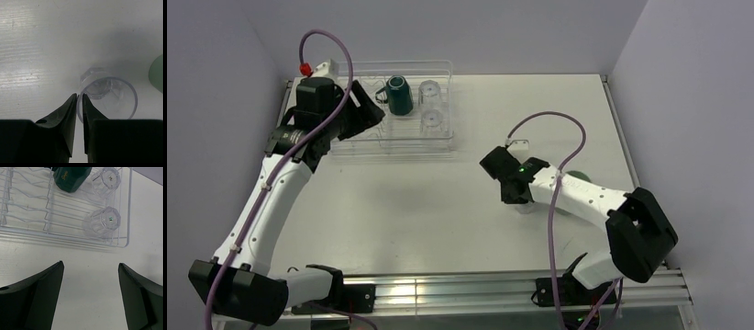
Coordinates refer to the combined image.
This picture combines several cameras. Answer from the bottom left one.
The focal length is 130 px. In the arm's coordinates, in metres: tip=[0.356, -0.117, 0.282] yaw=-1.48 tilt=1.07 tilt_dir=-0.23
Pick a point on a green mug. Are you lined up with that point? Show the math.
Green mug: pixel (71, 178)
Spot straight below the gripper: (47, 263)
Offset right in the image: about 0.031 m
Offset up in the image: about 0.214 m
Image right, in the arm's axes = (cos(yaw), sin(yaw)) = (cos(-1.48), sin(-1.48)) = (0.091, -0.996)
Image up, in the arm's axes = (-sin(yaw), cos(yaw)) = (0.996, 0.091)
Move = offset right * image right + offset up * image up = 0.031 * (0.091, -0.996) + 0.214 * (0.996, 0.091) = (0.216, -0.011) m
Target = tip + move = (0.356, -0.117) + (0.216, -0.011) = (0.572, -0.128) m
Length of the move = sqrt(0.216^2 + (-0.011)^2) = 0.216 m
Lined up (within 0.02 m)? 0.216 >= 0.02, so no
